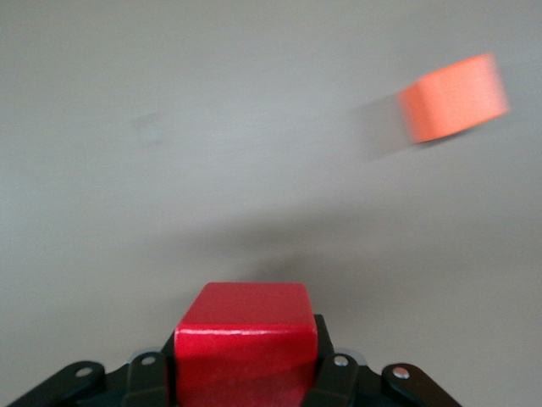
For a grab at the centre of this view, which way would the grab be too far relative to the orange cube near (x=461, y=95), right or left? Left
Turn the picture a quarter turn counterclockwise: would the orange cube near (x=461, y=95) be above or below the red block near (x=247, y=338)? Above
Assuming identical actual sizes, which would cover more pixels: the red block near (x=247, y=338) or the orange cube near (x=461, y=95)? The red block
